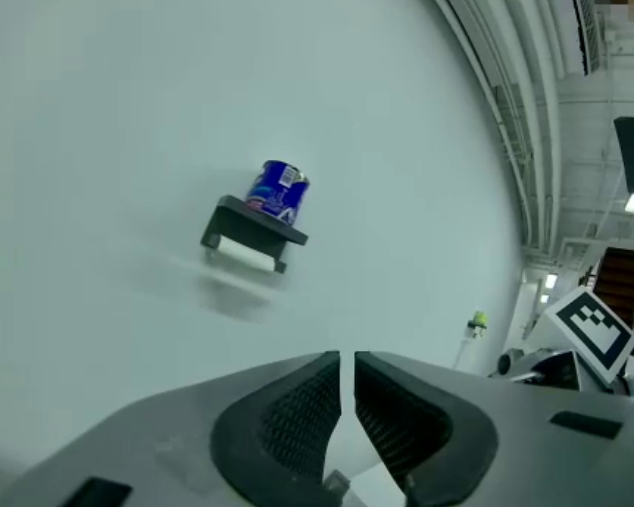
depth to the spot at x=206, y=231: 41 centimetres
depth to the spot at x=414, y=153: 73 centimetres
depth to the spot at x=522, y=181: 160 centimetres
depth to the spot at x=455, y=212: 99 centimetres
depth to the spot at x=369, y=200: 64 centimetres
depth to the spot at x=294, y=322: 55 centimetres
